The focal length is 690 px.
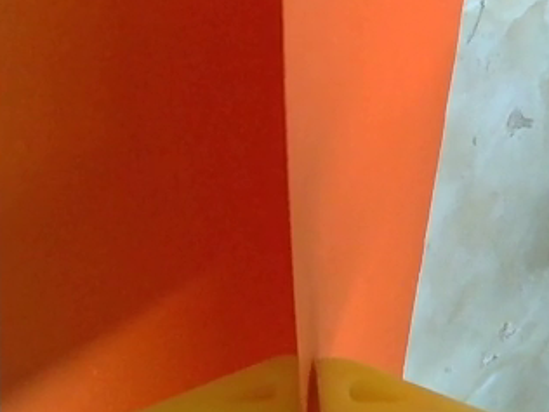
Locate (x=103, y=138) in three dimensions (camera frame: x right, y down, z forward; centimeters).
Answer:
(-2.3, -0.9, 9.1)

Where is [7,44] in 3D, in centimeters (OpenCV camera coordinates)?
(-3.1, -1.9, 7.9)

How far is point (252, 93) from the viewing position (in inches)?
4.10

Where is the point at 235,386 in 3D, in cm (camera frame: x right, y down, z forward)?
(-0.4, 2.1, 8.2)

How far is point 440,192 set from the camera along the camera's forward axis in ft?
0.512

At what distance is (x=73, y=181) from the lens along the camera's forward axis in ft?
0.298

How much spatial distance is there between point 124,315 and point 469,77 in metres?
0.091

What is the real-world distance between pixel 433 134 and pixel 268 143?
2.02 inches

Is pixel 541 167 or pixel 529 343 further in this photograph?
pixel 529 343

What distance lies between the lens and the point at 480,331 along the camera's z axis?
196mm

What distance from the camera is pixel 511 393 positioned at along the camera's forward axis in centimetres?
22.9

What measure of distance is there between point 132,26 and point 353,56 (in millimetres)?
43

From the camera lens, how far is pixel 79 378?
0.103m

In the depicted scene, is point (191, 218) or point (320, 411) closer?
point (320, 411)

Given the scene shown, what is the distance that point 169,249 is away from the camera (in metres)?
0.105

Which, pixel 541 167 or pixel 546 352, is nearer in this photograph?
pixel 541 167

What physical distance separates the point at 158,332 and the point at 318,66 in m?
0.049

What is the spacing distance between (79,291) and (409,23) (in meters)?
0.075

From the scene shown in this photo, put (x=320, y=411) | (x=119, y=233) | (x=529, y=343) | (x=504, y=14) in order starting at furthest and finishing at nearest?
(x=529, y=343) > (x=504, y=14) > (x=119, y=233) > (x=320, y=411)

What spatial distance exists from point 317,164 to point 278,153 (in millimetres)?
11

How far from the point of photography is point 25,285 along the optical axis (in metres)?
0.092

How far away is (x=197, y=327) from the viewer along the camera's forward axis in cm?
11.1

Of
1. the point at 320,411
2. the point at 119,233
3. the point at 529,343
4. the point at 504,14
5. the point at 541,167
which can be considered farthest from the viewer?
the point at 529,343
